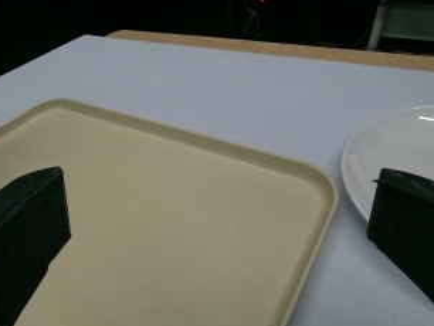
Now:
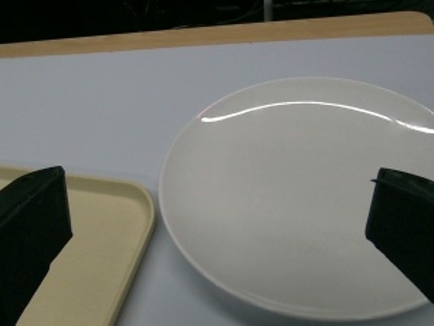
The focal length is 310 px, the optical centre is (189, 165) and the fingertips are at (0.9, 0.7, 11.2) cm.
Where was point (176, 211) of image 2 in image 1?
[366, 200]
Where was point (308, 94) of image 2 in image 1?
out of view
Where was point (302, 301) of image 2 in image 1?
out of view
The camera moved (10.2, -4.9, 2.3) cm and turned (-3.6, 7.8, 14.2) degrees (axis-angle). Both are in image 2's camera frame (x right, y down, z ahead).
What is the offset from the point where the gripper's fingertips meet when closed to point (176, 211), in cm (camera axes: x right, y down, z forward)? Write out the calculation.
In image 1: (366, 200)
Lens distortion: small
With the camera's turn undone = (366, 200) rotated by (3.6, -7.8, -14.2) degrees = (315, 142)
Parallax in x = 315 - 176 = 139 px
Pixels from centre = 315 - 189 = 126 px
Depth = (focal length * move right - pixels from centre * move ahead) / parallax = (310 * 10.2 - 126 * 2.3) / 139 = (3162 - 289.8) / 139 = 2872.2 / 139 = 20.7 cm
Right of the camera = (x - centre x) * depth / focal length = (176 - 189) * 20.7 / 310 = -0.9 cm
Down from the camera = (y - centre y) * depth / focal length = (211 - 165) * 20.7 / 310 = 3.1 cm
Offset = (right, down, depth) - fingertips = (-0.9, 3.1, 20.7) - (0.9, 0.7, 11.2) = (-1.8, 2.4, 9.5) cm
Between the fingers? no
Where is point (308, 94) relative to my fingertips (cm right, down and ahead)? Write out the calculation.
In image 1: out of view, so can't triangulate
Depth: about 26.7 cm
Right of the camera = (x - centre x) * depth / focal length = (308 - 189) * 26.7 / 310 = 10.2 cm
Down from the camera = (y - centre y) * depth / focal length = (94 - 165) * 26.7 / 310 = -6.1 cm
Offset = (right, down, depth) - fingertips = (10.2, -6.1, 26.7) - (0.9, 0.7, 11.2) = (9.3, -6.8, 15.5) cm
Between the fingers? no
